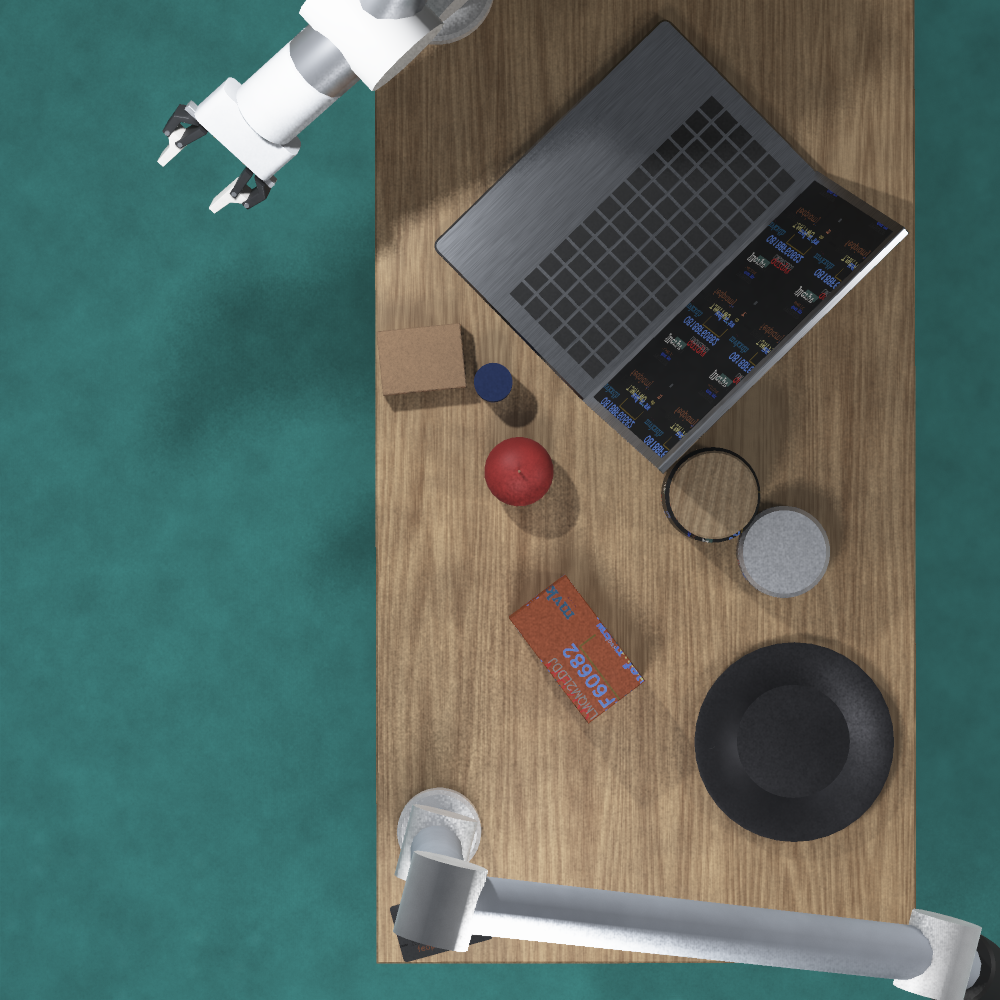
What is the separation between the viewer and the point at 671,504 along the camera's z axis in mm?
3317

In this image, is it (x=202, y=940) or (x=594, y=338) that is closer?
(x=594, y=338)

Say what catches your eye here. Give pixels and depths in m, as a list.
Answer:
- plate (794, 742): 3.419 m
- box (421, 359): 3.394 m

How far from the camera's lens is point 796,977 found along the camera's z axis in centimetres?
426.3

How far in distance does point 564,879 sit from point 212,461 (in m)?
1.01

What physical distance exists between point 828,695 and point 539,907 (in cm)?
64.5

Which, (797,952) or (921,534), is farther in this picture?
(921,534)

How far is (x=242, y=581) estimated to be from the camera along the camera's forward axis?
4.26m

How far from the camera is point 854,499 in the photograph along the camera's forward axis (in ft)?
11.23

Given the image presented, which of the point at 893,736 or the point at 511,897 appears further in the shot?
the point at 893,736

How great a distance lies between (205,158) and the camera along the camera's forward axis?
4262mm

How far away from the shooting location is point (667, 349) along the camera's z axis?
3.37 m

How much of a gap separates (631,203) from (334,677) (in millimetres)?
1029

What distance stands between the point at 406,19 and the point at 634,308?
465mm

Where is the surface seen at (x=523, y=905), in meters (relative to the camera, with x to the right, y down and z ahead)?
(0.018, 0.314, 2.845)

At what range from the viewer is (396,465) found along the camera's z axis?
3423 millimetres

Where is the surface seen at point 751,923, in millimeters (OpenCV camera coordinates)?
(201, 339, 2936)

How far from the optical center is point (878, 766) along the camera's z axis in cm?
341.0
